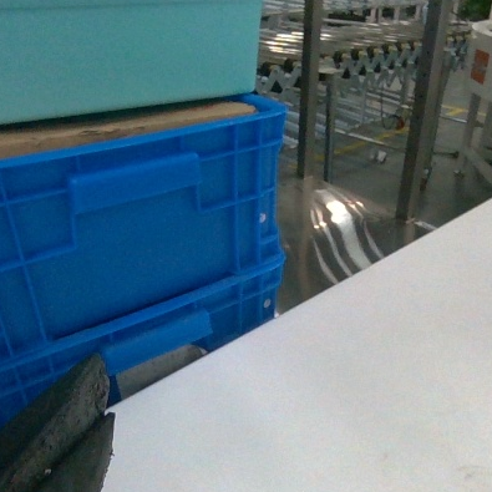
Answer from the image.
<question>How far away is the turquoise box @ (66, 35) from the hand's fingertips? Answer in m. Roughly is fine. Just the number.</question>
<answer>0.40</answer>
